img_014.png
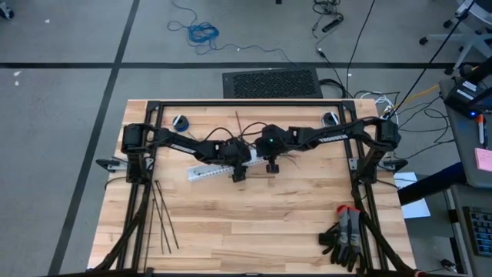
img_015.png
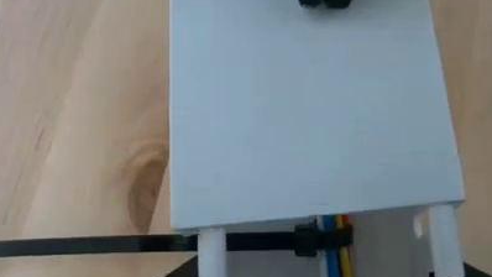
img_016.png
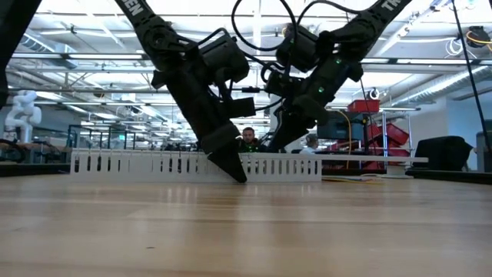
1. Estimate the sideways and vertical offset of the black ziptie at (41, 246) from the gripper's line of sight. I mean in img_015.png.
8.5 cm to the left; 0.0 cm up
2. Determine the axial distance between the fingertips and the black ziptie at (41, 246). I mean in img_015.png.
0.9 cm
